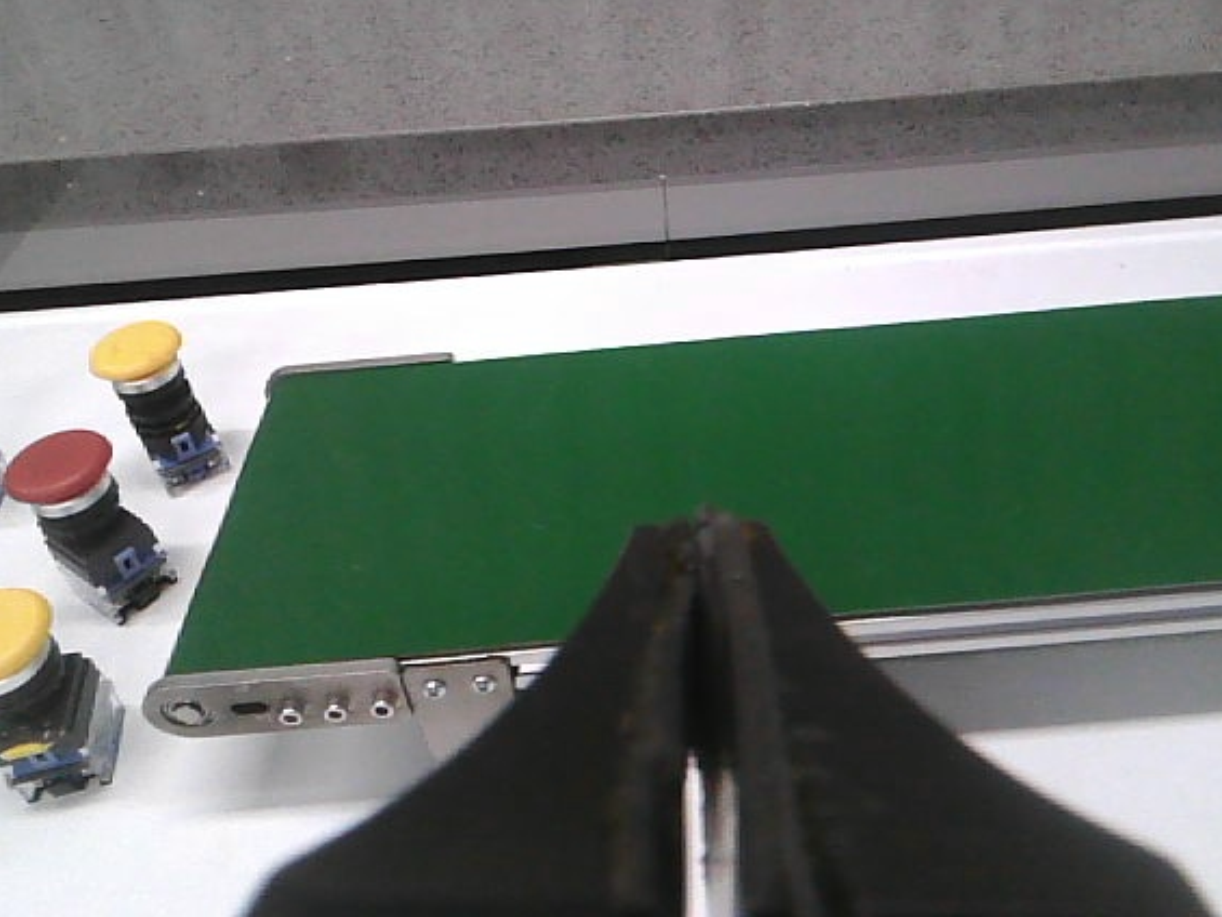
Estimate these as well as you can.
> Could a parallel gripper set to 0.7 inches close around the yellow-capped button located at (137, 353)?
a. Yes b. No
b
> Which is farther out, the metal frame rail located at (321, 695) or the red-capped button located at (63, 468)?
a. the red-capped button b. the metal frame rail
a
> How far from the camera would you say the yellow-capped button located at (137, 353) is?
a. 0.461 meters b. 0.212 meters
a
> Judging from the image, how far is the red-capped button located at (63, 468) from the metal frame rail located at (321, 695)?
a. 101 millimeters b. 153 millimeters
b
